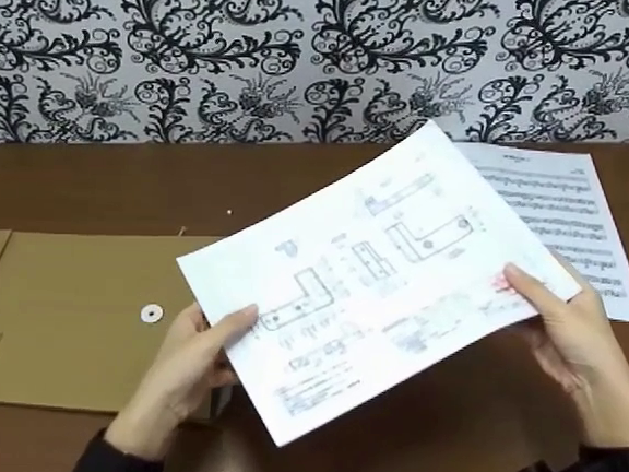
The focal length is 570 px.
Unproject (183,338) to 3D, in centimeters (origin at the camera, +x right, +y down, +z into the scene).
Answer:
(-11.2, 8.8, 47.5)

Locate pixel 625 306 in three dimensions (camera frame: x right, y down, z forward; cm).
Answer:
(34.8, 8.1, 71.0)

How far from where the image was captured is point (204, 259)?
0.544 meters

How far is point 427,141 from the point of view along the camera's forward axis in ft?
1.957

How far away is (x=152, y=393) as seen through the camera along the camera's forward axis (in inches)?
17.16

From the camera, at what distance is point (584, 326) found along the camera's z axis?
493 millimetres

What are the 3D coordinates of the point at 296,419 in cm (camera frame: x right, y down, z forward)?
(-1.5, 14.3, 44.3)

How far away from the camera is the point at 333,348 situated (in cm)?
48.6

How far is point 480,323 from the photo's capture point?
498mm

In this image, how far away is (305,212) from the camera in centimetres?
58.1

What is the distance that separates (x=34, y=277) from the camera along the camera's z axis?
2.127 ft

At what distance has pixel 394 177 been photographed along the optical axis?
59.3cm

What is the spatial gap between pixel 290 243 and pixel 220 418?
191 millimetres
